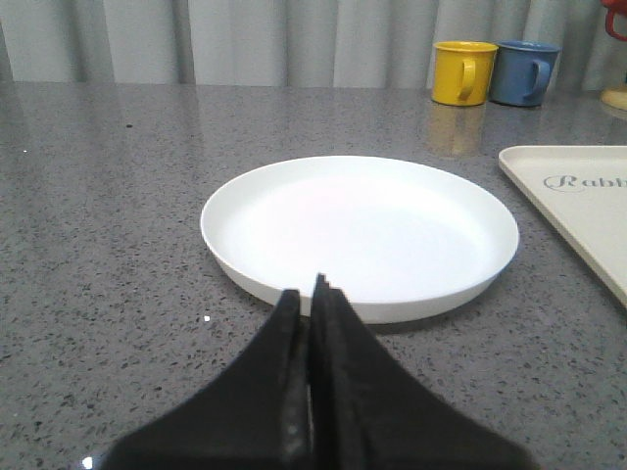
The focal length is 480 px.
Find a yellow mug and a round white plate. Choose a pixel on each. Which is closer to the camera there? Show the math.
Yellow mug: pixel (464, 63), depth ≈ 56.6 cm
Round white plate: pixel (404, 235), depth ≈ 30.3 cm
Comparison: 30.3 < 56.6
Closer: round white plate
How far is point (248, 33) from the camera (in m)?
0.664
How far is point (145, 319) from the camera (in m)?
0.228
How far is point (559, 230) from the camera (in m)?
0.298
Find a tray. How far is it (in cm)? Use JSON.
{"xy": [575, 185], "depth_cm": 37.2}
